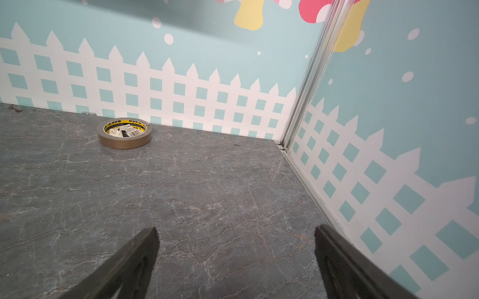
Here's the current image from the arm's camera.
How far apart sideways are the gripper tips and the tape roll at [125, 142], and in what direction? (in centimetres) 22.9 centimetres left
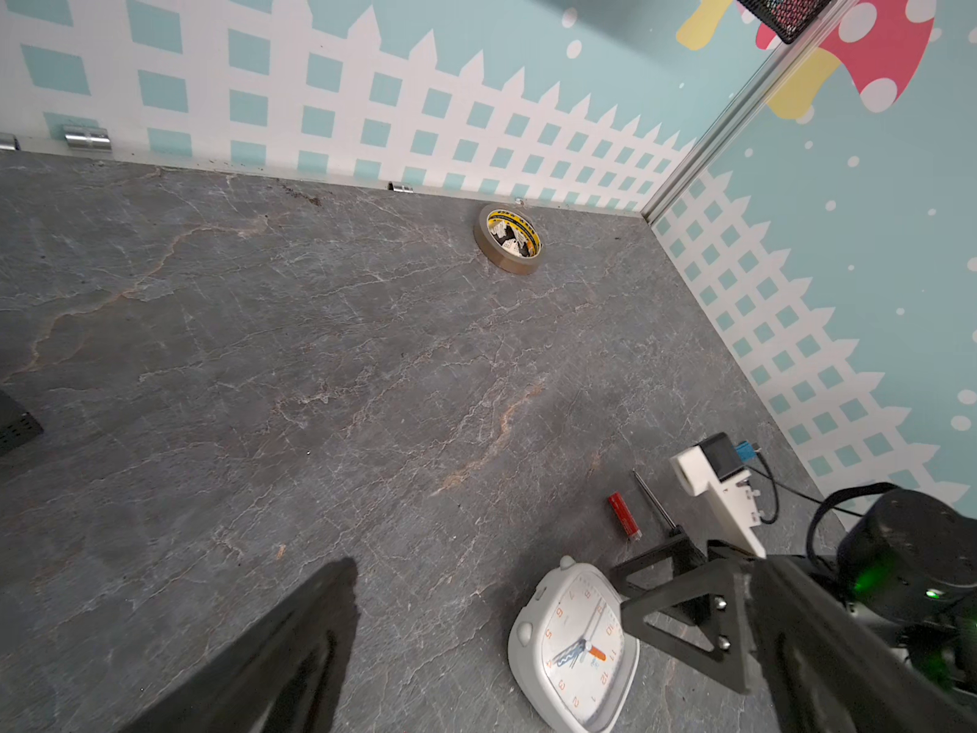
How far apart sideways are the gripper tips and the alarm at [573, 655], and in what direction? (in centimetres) 1.8 centimetres right
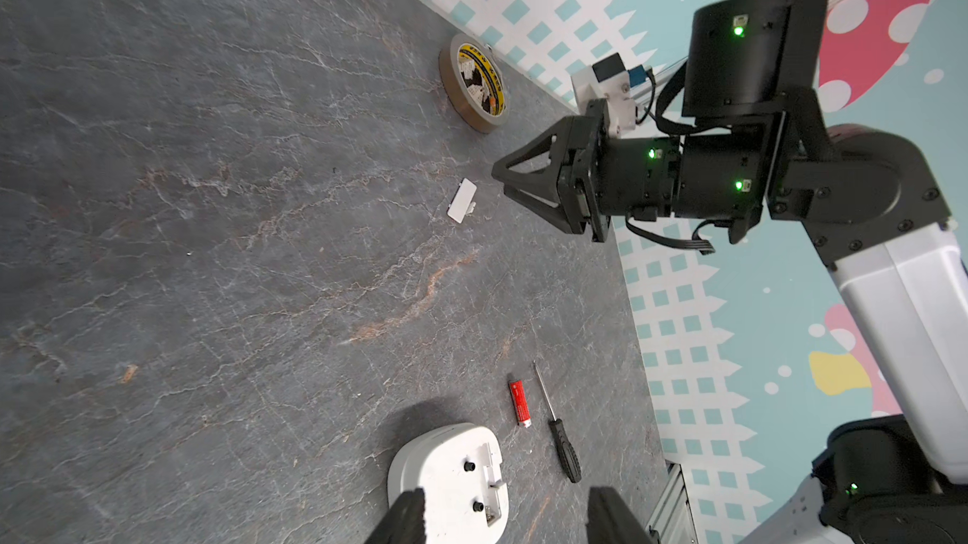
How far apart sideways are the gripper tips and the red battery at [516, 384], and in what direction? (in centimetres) 1.7 centimetres right
